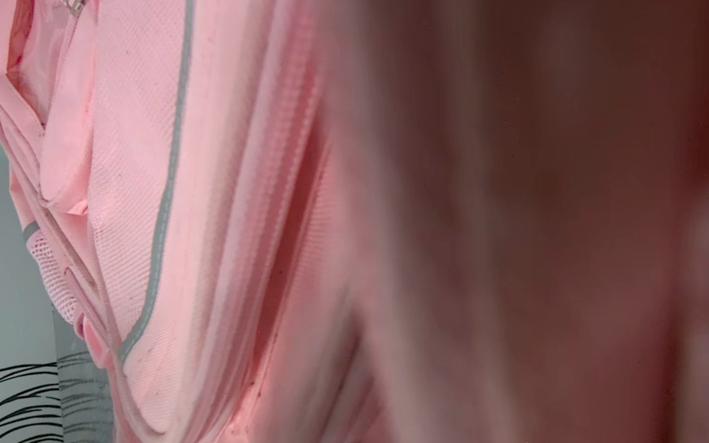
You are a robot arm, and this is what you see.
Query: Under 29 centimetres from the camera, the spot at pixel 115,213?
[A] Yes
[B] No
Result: A
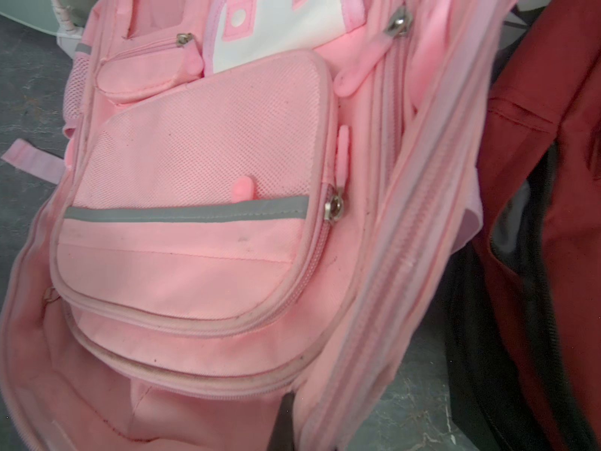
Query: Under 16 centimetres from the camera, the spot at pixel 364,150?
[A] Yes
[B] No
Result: A
